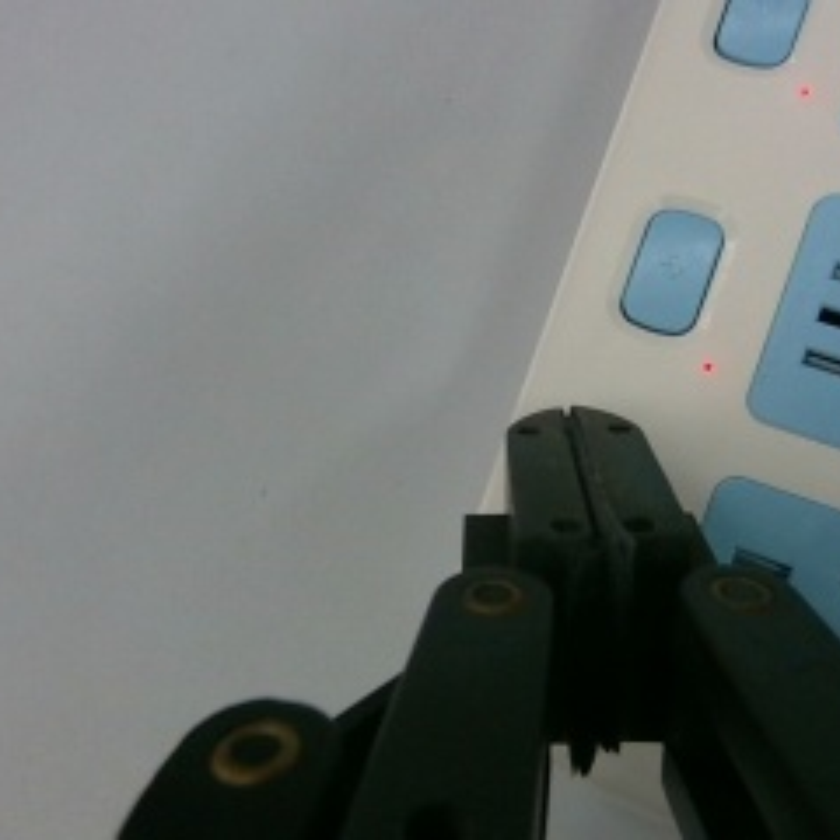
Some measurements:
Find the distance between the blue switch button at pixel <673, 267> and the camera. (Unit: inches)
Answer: 4.4 in, roughly.
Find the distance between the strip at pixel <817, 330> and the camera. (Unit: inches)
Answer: 4.2 in, roughly.
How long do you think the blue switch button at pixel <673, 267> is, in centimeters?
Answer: 1.9 cm, roughly.
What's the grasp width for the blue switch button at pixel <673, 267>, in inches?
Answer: Around 0.5 in across.
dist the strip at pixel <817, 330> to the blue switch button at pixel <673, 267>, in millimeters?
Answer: 22 mm or so.
